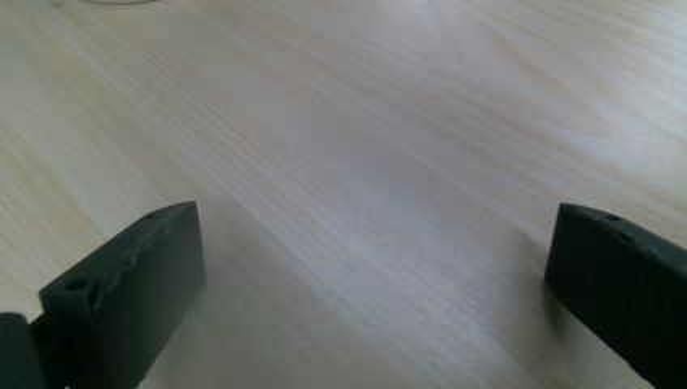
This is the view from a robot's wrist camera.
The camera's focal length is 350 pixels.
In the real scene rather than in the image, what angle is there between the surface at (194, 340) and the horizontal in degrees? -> Approx. 0°
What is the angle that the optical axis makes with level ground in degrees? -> Approx. 64°
